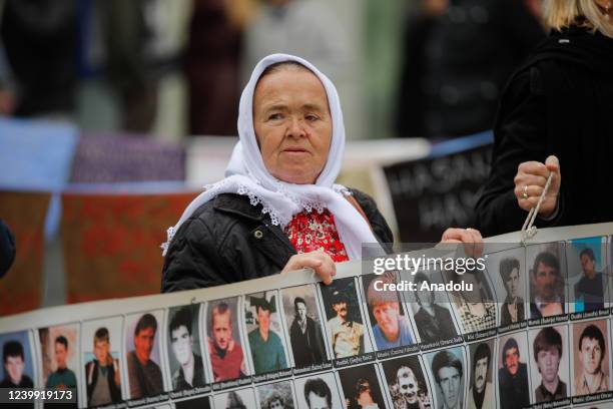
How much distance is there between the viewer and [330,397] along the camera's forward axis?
4987 mm

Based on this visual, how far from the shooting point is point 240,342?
4.98m

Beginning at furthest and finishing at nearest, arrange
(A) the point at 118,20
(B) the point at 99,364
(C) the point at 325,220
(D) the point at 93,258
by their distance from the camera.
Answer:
(A) the point at 118,20 → (D) the point at 93,258 → (C) the point at 325,220 → (B) the point at 99,364

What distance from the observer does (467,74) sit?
1299 cm

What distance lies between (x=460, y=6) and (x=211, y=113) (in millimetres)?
4600

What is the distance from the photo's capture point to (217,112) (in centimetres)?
1713

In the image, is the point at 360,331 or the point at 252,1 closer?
the point at 360,331

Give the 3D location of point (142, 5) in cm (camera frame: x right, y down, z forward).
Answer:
(-141, -172, 1647)

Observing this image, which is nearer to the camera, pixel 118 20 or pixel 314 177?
pixel 314 177

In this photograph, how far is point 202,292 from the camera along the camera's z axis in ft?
16.4

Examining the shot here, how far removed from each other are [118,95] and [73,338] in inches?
468

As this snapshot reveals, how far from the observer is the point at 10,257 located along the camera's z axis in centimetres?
576

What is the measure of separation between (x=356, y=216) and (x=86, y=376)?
3.88 feet

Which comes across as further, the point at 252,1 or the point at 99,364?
the point at 252,1

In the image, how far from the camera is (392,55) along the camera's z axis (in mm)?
18082

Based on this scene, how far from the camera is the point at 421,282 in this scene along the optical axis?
17.4 feet

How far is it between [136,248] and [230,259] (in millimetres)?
4896

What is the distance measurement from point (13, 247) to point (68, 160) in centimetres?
628

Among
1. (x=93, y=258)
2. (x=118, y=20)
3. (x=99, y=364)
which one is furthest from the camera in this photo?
(x=118, y=20)

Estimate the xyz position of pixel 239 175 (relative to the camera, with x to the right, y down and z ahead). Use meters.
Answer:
(-0.20, -0.08, 5.67)

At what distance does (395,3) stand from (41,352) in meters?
13.7

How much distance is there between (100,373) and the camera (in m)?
4.82

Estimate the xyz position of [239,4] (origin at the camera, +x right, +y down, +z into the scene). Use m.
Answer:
(-0.57, -1.72, 16.46)
